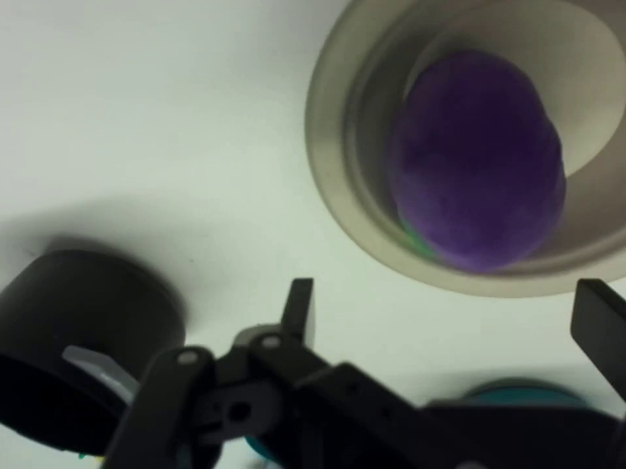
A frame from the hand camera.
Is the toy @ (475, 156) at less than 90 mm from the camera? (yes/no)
no
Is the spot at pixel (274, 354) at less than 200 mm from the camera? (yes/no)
yes
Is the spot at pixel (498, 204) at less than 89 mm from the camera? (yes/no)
no
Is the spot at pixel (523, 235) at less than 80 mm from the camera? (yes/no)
no
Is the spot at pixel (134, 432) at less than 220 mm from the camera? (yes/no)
yes
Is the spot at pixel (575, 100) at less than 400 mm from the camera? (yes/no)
yes
